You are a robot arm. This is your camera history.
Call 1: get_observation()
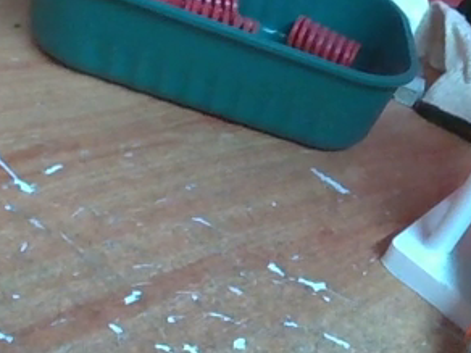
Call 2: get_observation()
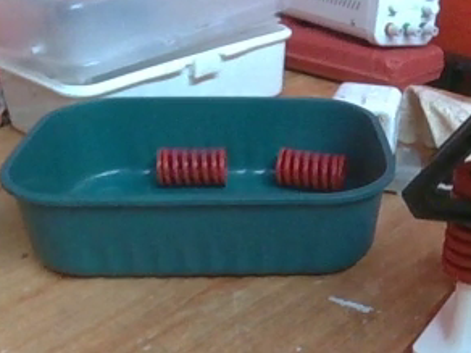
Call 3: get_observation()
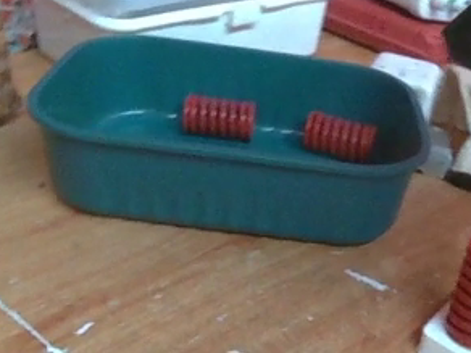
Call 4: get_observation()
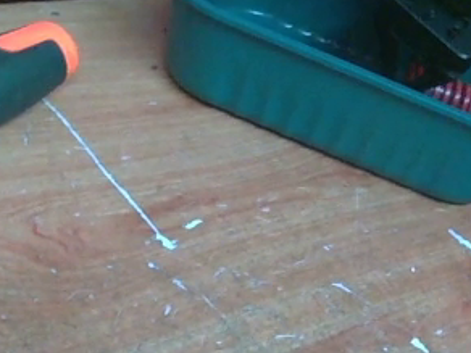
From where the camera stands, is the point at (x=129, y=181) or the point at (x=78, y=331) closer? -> point at (x=78, y=331)
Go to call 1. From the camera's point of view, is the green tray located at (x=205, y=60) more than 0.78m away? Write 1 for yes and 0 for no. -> 0
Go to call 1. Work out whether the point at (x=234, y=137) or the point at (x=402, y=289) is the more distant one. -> point at (x=234, y=137)
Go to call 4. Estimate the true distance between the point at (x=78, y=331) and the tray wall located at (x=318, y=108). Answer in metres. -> 0.178
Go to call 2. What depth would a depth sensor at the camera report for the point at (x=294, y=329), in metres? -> 0.351
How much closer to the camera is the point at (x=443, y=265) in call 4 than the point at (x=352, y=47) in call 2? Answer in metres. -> 0.377
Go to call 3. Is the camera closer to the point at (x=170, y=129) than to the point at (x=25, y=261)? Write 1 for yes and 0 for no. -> 0
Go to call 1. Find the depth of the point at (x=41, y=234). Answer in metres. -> 0.283
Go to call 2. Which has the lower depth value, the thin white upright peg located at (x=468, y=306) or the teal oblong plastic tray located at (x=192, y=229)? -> thin white upright peg
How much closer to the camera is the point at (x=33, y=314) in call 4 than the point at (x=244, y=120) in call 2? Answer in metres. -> 0.258
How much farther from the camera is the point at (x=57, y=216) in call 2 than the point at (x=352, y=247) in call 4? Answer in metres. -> 0.058
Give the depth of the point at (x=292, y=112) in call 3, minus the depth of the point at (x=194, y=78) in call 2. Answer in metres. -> -0.086
